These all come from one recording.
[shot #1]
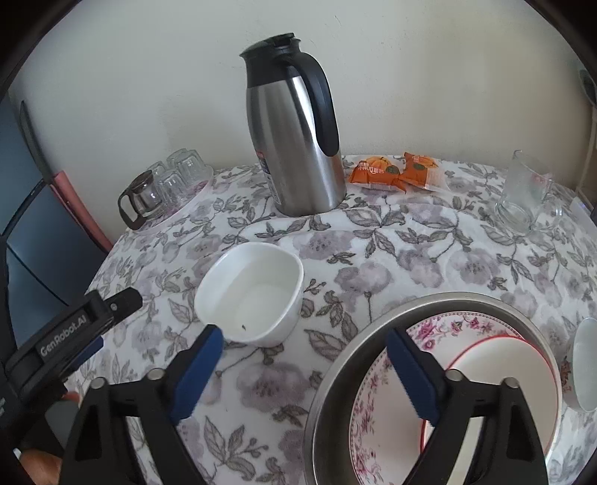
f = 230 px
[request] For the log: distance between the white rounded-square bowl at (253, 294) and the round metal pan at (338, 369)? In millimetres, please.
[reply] Approximately 162 mm
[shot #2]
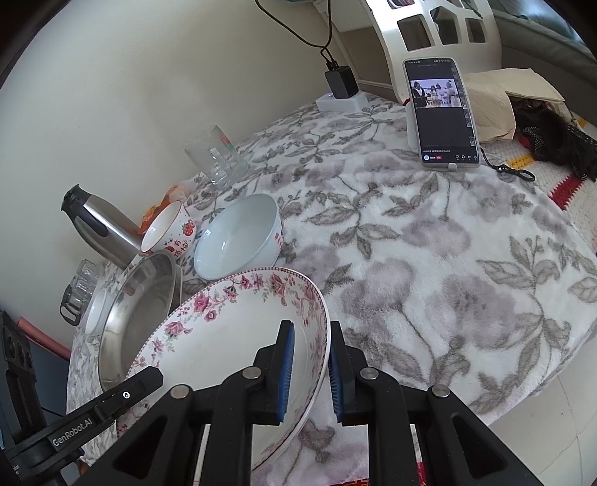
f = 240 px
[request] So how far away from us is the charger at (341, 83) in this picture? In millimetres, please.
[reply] Approximately 388 mm
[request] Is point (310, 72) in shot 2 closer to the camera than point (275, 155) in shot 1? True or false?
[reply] False
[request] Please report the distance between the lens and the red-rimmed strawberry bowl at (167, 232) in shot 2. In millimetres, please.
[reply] Approximately 337 mm
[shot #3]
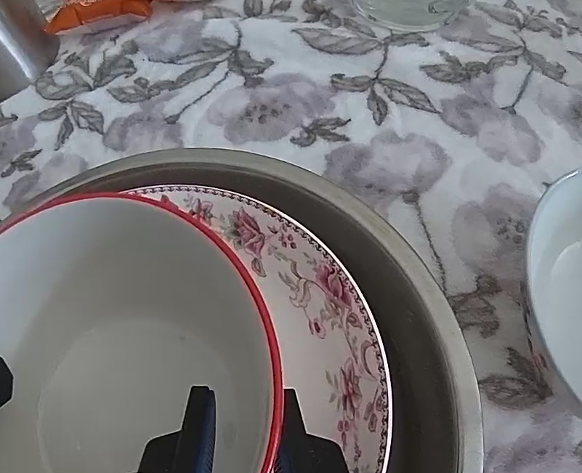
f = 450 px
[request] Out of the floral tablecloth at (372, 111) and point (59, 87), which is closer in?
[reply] The floral tablecloth at (372, 111)
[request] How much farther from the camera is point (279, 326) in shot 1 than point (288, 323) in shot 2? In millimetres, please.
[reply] 83 mm
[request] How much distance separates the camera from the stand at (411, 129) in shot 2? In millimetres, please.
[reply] Approximately 246 mm
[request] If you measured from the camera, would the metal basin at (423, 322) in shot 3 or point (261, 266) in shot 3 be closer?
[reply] The metal basin at (423, 322) in shot 3
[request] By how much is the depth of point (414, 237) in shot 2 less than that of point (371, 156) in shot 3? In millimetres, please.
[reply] 37 mm
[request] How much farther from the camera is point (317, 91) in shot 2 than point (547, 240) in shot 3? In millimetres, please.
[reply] 427 mm
